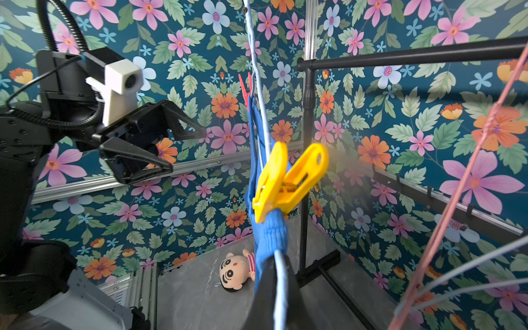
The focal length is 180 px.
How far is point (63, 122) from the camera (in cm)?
26.5
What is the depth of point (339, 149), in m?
0.75
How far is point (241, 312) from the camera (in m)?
0.06
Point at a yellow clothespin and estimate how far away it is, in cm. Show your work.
Pixel: (279, 193)
Edge pixels: (262, 170), (307, 192)
Span in the image = √((307 - 262)² + (192 - 170)²) = 50 px
Actual span ≈ 3.0 cm
Depth = focal length · actual span / span in the image = 180 · 3.0 / 50 = 10.8 cm
